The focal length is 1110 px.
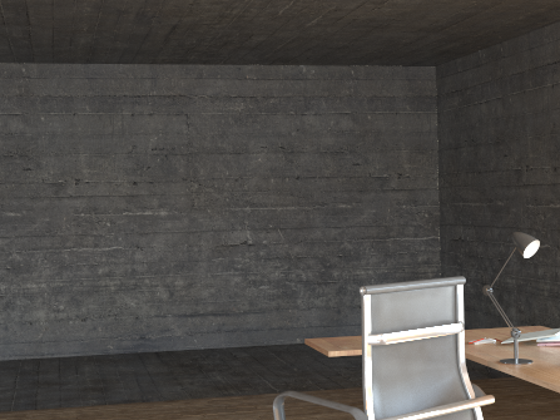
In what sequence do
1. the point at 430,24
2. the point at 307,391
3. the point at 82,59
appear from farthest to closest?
the point at 82,59
the point at 430,24
the point at 307,391

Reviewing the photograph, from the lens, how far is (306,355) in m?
9.54

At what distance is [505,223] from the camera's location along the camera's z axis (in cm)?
902

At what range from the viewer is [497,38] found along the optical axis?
28.7ft

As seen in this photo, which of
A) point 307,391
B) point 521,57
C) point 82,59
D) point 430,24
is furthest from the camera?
point 82,59

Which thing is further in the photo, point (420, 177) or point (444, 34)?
point (420, 177)

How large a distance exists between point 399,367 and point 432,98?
7607mm

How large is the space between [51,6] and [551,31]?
360cm

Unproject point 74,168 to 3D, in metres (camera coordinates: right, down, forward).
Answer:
(-1.82, -0.37, 9.94)

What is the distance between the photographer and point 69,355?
9.94m

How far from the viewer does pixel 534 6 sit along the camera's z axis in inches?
287

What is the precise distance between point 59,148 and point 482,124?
3.73m

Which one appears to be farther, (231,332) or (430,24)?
(231,332)

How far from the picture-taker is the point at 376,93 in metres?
10.5

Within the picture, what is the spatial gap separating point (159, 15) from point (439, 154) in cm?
397

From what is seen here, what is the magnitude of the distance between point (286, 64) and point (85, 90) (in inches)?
72.2

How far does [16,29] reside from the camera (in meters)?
7.95

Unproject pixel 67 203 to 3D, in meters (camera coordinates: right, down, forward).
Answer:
(-1.88, -0.06, 9.93)

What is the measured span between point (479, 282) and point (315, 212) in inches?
67.3

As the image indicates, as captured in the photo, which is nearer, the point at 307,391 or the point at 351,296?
the point at 307,391

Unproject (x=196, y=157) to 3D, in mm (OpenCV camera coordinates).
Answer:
(-762, -482, 10148)

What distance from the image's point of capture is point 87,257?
32.7ft

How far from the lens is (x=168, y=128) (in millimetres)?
10095
